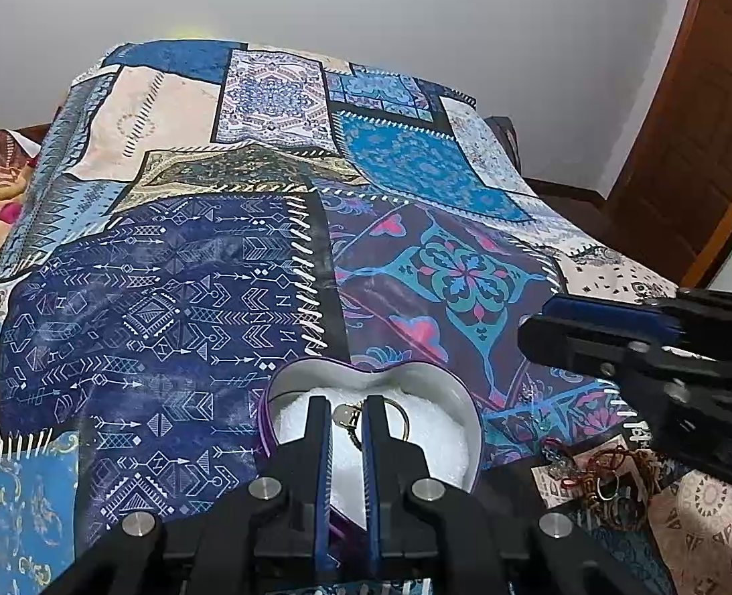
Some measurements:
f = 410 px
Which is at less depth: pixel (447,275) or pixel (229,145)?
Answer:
Closer: pixel (447,275)
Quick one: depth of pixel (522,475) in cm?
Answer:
Somewhere near 20.0 centimetres.
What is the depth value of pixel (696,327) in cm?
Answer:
Maybe 12.6 centimetres.
